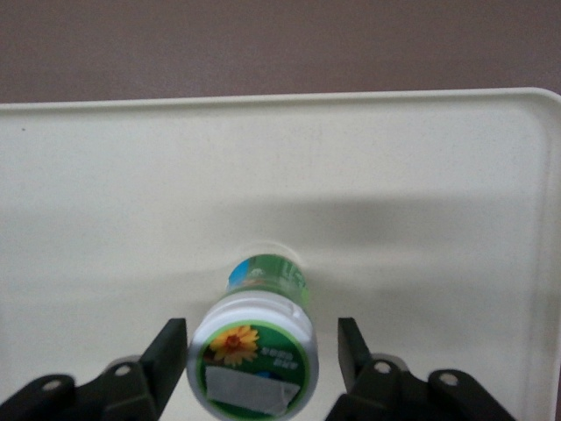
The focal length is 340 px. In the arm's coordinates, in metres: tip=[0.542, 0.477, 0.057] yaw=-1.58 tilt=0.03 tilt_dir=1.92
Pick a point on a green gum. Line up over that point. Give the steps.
Green gum: at (254, 351)
Where the gripper would land: (263, 327)
Gap right in the image ≈ -0.001 m
Gap up in the image ≈ 0.002 m
Image right, in the arm's axes = (cos(yaw), sin(yaw)) = (cos(-1.58), sin(-1.58)) = (-0.009, -1.000)
Image up, in the arm's axes = (-sin(yaw), cos(yaw)) = (1.000, -0.009)
Move = gap right × image right + gap up × image up = -0.001 × (-0.009, -1.000) + 0.002 × (1.000, -0.009) = (0.002, 0.001) m
Goal = tip + move = (0.542, 0.477) + (0.002, 0.001) = (0.544, 0.478) m
Length of the move = √(0.002² + 0.001²) = 0.002 m
Lined up before the move (within 0.02 m)? 0.002 < 0.02, so yes
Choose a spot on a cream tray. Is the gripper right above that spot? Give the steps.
Cream tray: at (421, 174)
Where the gripper would land: (263, 327)
Gap right in the image ≈ 0.092 m
Gap up in the image ≈ 0.065 m
Image right, in the arm's axes = (cos(yaw), sin(yaw)) = (cos(-1.58), sin(-1.58)) = (-0.009, -1.000)
Image up, in the arm's axes = (-sin(yaw), cos(yaw)) = (1.000, -0.009)
Move = gap right × image right + gap up × image up = 0.092 × (-0.009, -1.000) + 0.065 × (1.000, -0.009) = (0.064, -0.093) m
Goal = tip + move = (0.542, 0.477) + (0.064, -0.093) = (0.606, 0.384) m
Length of the move = √(0.064² + (-0.093)²) = 0.113 m
Lined up (within 0.02 m)? 0.113 ≥ 0.02, so no
